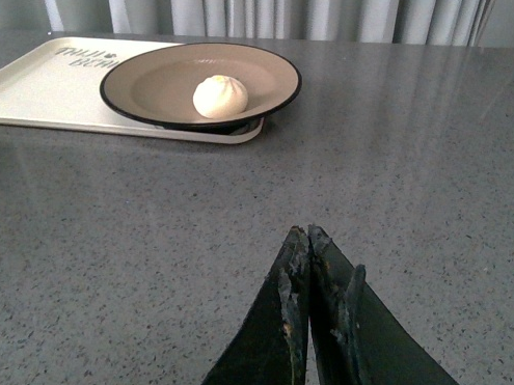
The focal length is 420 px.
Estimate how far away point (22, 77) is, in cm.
57.4
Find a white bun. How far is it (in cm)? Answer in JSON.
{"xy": [220, 95], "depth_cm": 42.6}
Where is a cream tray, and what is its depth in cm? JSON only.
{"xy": [23, 83], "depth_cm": 55.7}
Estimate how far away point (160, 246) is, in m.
0.317
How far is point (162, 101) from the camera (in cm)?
47.5
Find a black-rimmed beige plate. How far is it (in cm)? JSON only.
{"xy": [155, 81], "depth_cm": 50.9}
